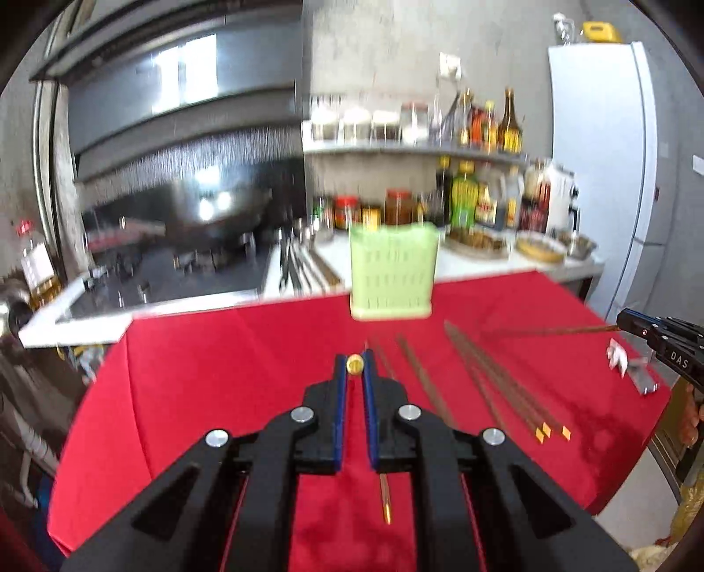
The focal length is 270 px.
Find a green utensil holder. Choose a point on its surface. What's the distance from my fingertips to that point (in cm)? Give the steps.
Where the fingertips would meet: at (350, 367), depth: about 13.1 cm
Green utensil holder: at (392, 259), depth: about 40.2 cm
Forward = object depth - fingertip depth = 40.2 - 13.1 = 27.1 cm
Right of the fingertips: about 6.2 cm
Down from the fingertips: about -9.1 cm
Distance = sqrt(forward^2 + right^2 + down^2) = sqrt(27.1^2 + 6.2^2 + (-9.1)^2) = 29.3 cm
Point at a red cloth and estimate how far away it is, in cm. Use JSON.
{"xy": [184, 376], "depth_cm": 32.9}
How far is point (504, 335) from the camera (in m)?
0.391
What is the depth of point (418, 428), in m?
0.070
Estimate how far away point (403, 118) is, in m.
0.680
